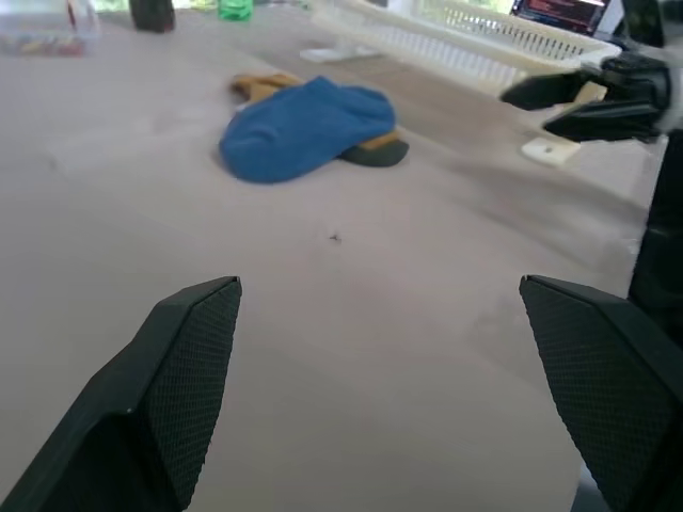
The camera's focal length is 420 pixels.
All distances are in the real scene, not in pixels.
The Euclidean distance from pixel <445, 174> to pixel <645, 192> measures 22 cm.
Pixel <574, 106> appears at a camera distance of 32 cm.
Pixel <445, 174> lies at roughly 37 cm from the camera.
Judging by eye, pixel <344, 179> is 34 cm from the camera.
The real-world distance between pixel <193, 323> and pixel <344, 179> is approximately 27 cm.
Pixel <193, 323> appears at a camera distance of 7 cm.
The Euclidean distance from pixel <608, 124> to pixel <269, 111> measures 26 cm.
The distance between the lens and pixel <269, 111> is 35 cm.
